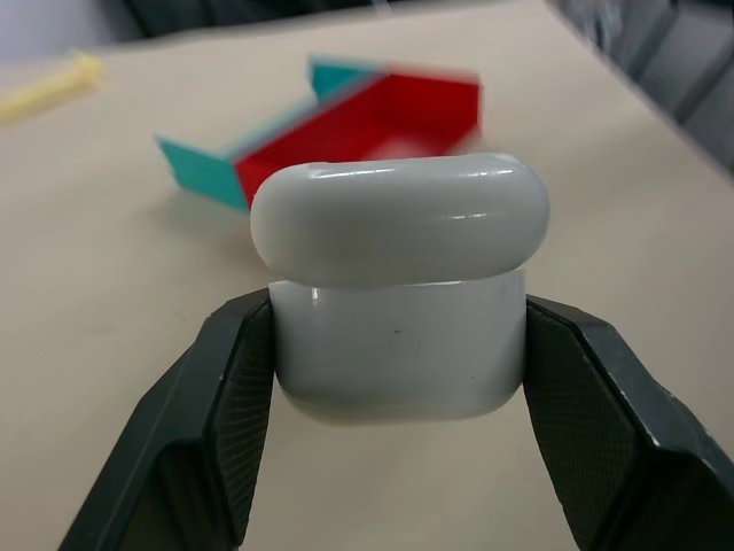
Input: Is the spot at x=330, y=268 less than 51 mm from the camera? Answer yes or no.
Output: no
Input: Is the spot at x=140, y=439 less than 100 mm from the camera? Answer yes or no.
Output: yes
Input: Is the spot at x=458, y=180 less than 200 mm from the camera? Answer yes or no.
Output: yes
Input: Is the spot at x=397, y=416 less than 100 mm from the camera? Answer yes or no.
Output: yes
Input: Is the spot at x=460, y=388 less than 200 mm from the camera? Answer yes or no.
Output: yes
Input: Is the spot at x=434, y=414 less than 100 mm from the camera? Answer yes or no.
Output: yes
